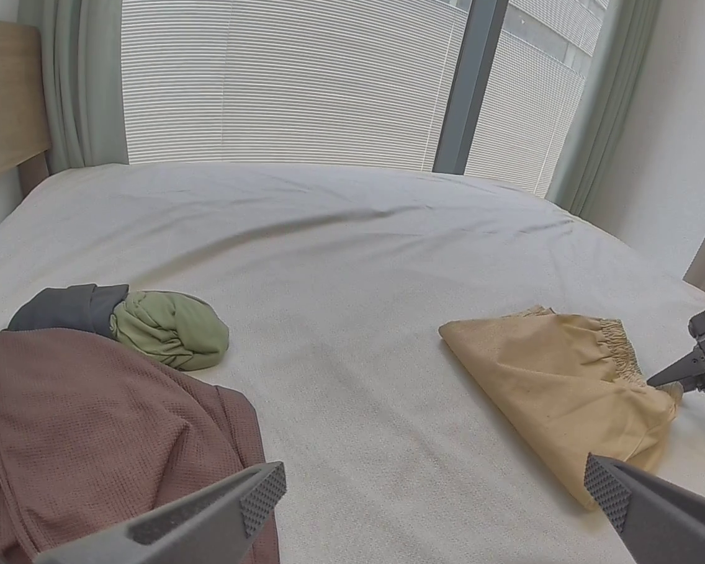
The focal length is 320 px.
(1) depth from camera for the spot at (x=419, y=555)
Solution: It's 18cm away.
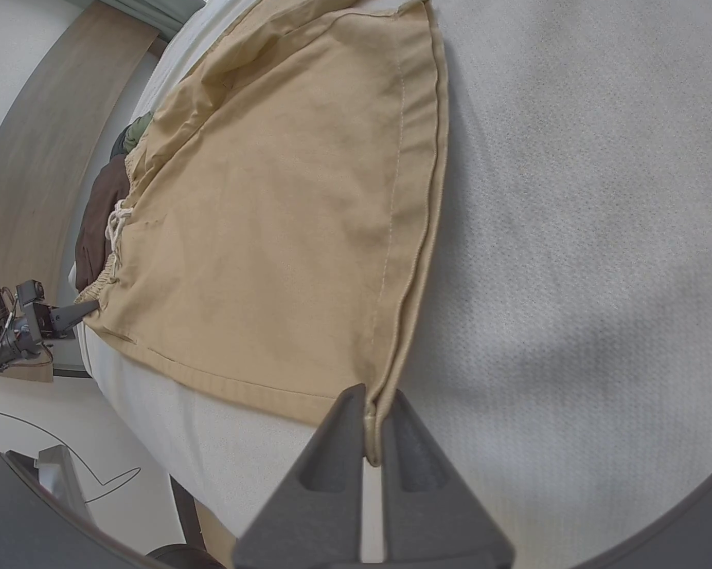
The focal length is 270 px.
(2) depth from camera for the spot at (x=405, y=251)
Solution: It's 10cm away.
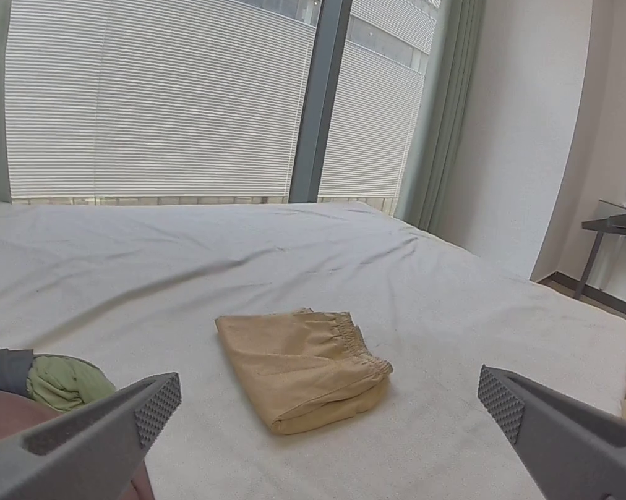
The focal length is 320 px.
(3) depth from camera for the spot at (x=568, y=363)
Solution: It's 62cm away.
